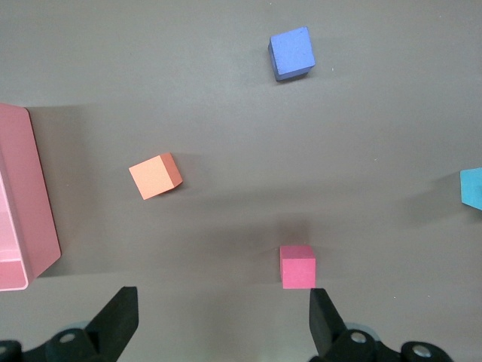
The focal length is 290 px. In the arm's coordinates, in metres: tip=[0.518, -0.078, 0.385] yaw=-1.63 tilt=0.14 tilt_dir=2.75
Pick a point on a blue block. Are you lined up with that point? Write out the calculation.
Blue block: pixel (290, 48)
Where the gripper would land: (247, 171)
Offset right in the image ≈ 0.071 m
Offset up in the image ≈ 0.201 m
Image right, in the arm's axes = (cos(yaw), sin(yaw)) = (cos(-1.63), sin(-1.63)) = (-0.059, -0.998)
Image up, in the arm's axes = (-sin(yaw), cos(yaw)) = (0.998, -0.059)
Move = offset right * image right + offset up * image up = 0.071 * (-0.059, -0.998) + 0.201 * (0.998, -0.059) = (0.196, -0.083) m
New position = tip + move = (0.518, -0.078) + (0.196, -0.083) = (0.714, -0.161) m
Distance to move = sqrt(0.196^2 + (-0.083)^2) = 0.213 m
Lined up (within 0.02 m)? 0.213 >= 0.02, so no
